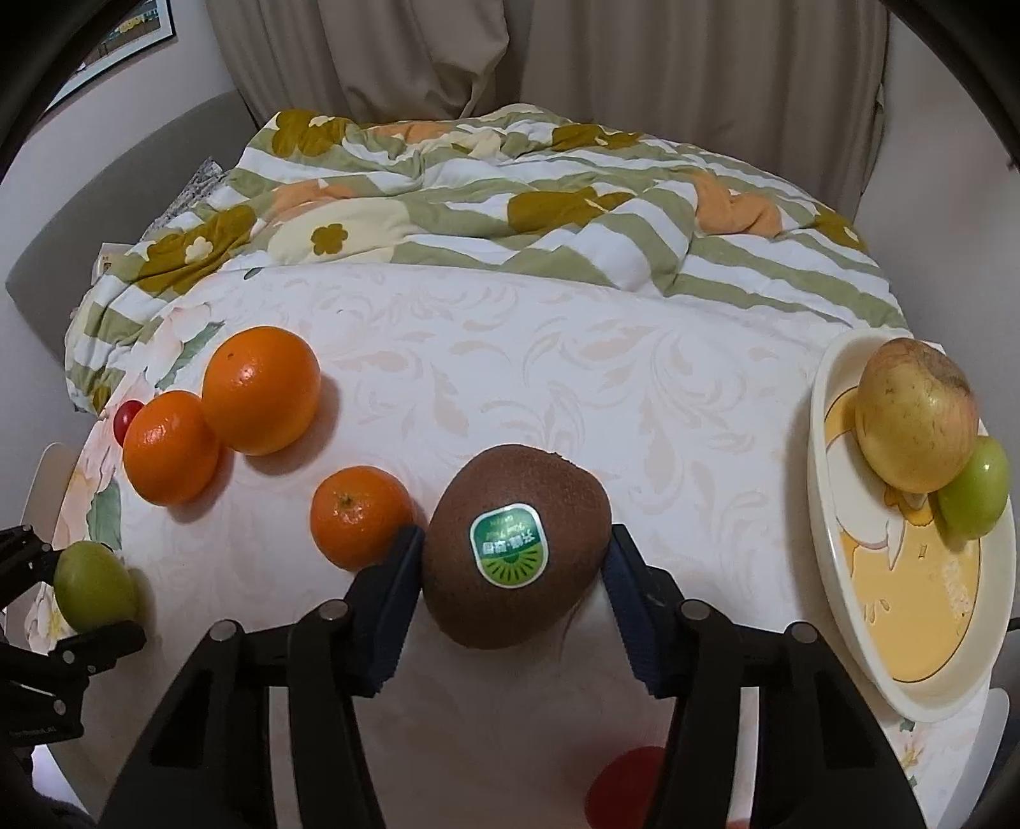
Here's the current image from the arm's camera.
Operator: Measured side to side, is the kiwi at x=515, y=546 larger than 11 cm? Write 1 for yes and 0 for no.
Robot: 0
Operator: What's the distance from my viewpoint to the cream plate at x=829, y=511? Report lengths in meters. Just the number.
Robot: 0.095
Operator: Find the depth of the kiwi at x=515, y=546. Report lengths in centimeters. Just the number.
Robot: 9.2
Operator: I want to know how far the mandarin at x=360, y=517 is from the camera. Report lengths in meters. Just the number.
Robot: 0.112
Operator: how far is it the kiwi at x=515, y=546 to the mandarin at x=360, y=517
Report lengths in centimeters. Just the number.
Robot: 5.1
